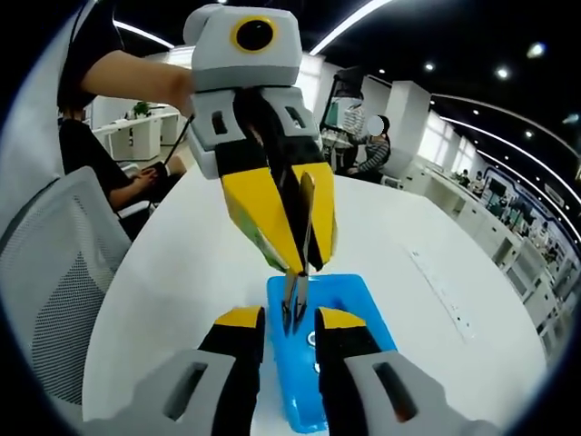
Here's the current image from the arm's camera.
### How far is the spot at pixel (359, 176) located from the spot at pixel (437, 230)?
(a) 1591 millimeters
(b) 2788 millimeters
a

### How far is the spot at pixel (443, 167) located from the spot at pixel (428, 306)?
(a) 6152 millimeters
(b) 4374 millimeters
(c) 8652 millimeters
a

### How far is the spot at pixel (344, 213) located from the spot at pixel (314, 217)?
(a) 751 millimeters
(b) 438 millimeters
b

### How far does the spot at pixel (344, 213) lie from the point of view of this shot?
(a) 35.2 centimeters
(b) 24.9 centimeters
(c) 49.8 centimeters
c

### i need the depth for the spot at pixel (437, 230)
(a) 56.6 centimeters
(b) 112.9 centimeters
a

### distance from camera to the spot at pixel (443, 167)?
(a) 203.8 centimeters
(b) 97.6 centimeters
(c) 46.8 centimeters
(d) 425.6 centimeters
d

